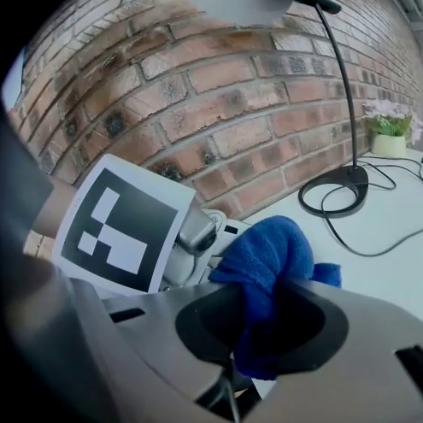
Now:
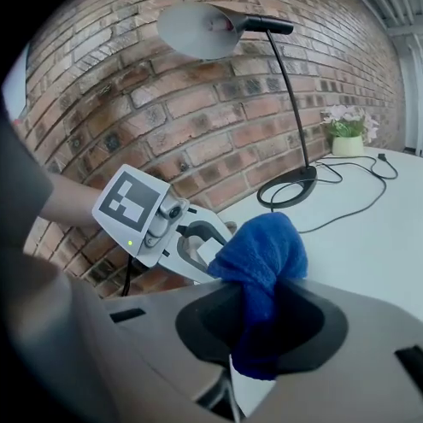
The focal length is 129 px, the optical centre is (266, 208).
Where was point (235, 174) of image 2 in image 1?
[272, 170]
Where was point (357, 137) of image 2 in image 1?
[401, 136]
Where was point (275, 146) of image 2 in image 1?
[319, 139]
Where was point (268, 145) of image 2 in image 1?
[312, 137]
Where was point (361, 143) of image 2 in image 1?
[404, 143]
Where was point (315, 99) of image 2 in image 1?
[358, 90]
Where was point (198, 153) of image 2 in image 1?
[229, 141]
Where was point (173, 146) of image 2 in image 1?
[195, 130]
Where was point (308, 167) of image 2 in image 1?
[355, 166]
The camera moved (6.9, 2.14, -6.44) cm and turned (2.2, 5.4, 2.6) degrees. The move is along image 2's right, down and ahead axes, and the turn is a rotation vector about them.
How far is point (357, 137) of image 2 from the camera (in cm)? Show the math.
Match in image 1: (401, 136)
Lens distortion: too large to triangulate
Depth ≈ 38.6 cm
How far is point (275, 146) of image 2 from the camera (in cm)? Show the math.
Match in image 1: (319, 139)
Lens distortion: too large to triangulate
Depth ≈ 37.7 cm
